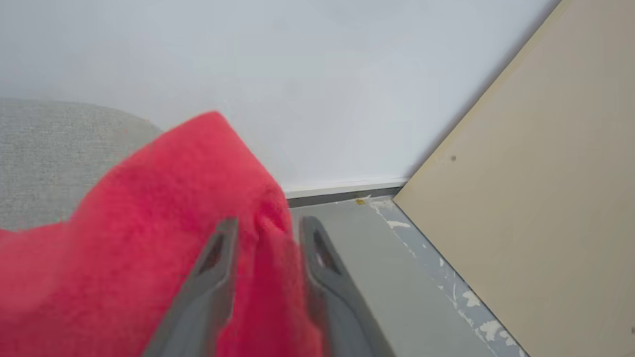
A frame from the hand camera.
**Is the spot at (77, 79) set back farther from the camera than the tan board @ (596, 186)?**
Nope.

**Is the spot at (301, 83) set back farther from the camera than the spot at (422, 87)?**
Nope.

**Give me the depth of the spot at (399, 92). Use millimeters.**
652

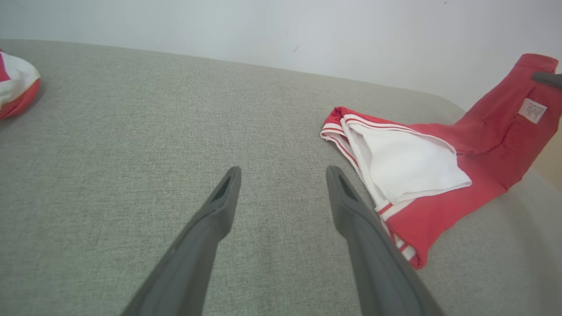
**Is the spot at (302, 271) set back farther from the camera than the garment @ (438, 175)?**
Nope.

**Is the spot at (53, 43) set back farther from the camera than the spot at (448, 184)?**
Yep.

**Give me the depth of the spot at (401, 151). Use millimeters.**
256

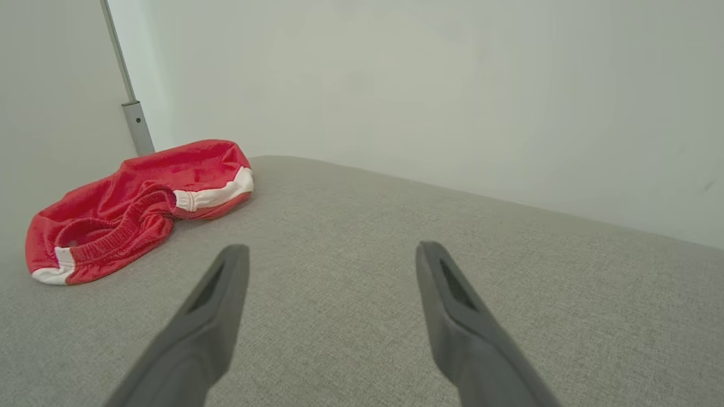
**Is the spot at (624, 286) set back farther from the camera than the garment @ (132, 207)?**
Nope.

**Is the spot at (352, 190) set back farther from the camera than the spot at (264, 58)?**
Nope.

**Give me the depth of the spot at (180, 218). Use millimeters.**
436

